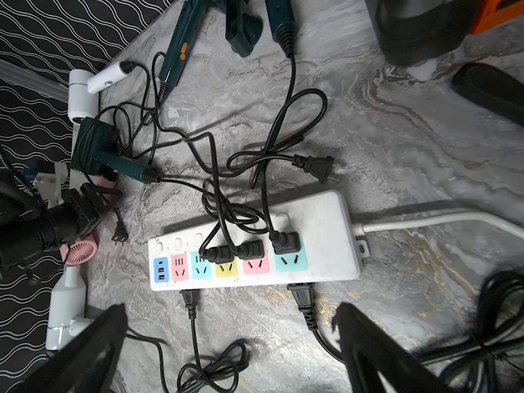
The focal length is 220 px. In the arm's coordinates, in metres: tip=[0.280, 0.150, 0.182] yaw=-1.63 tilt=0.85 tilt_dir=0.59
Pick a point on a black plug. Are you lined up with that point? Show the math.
Black plug: pixel (189, 293)
Where the gripper would land if lowered straight down: (317, 273)
Error right in the picture: about -0.181 m
Error up in the picture: about -0.045 m
Picture right, in the arm's axes = (cos(yaw), sin(yaw)) = (cos(-1.63), sin(-1.63)) = (-0.059, -0.998)
Picture up, in the arm's axes = (-sin(yaw), cos(yaw)) = (0.998, -0.059)
Move = error right * picture right + error up * picture up = -0.181 * (-0.059, -0.998) + (-0.045) * (0.998, -0.059) = (-0.034, 0.183) m
Goal = tip + move = (0.280, 0.150) + (-0.034, 0.183) = (0.246, 0.333) m
Distance to move = sqrt((-0.034)^2 + 0.183^2) = 0.186 m
Lined up (within 0.02 m)? 0.186 >= 0.02, so no
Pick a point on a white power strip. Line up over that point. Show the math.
White power strip: pixel (327, 259)
Where the gripper would land if lowered straight down: (317, 273)
Error right in the picture: about 0.009 m
Error up in the picture: about 0.013 m
Picture right, in the arm's axes = (cos(yaw), sin(yaw)) = (cos(-1.63), sin(-1.63)) = (-0.059, -0.998)
Picture up, in the arm's axes = (-sin(yaw), cos(yaw)) = (0.998, -0.059)
Move = error right * picture right + error up * picture up = 0.009 * (-0.059, -0.998) + 0.013 * (0.998, -0.059) = (0.012, -0.010) m
Goal = tip + move = (0.280, 0.150) + (0.012, -0.010) = (0.292, 0.140) m
Distance to move = sqrt(0.012^2 + (-0.010)^2) = 0.016 m
Lined up already (within 0.02 m)? 0.016 < 0.02, so yes
